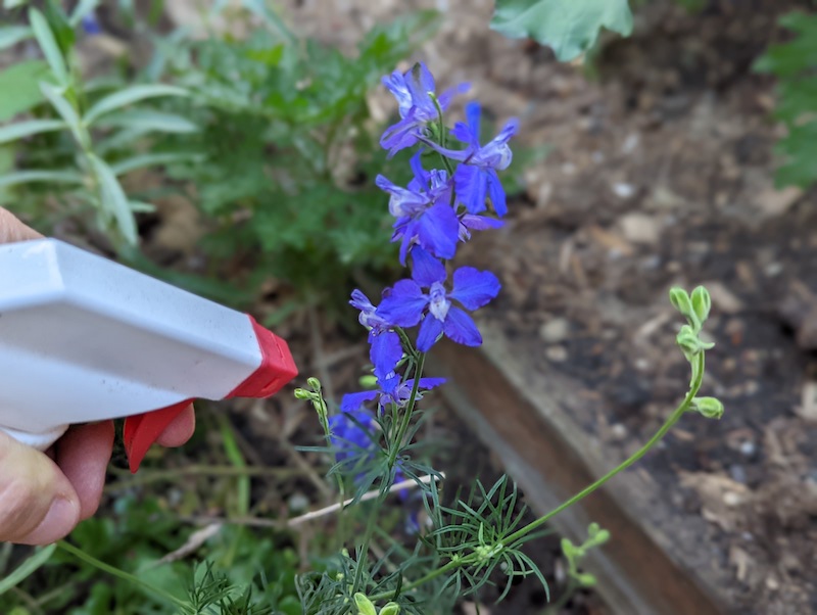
Comparing how far the green leaf at 131,98 and the green stem at 580,493 are from the camera, the nearer is the green stem.
Edge to edge, the purple flower at 438,301 spans 3.5 centimeters.
The z-distance from the camera to the purple flower at 438,301 is 37.8 centimeters.
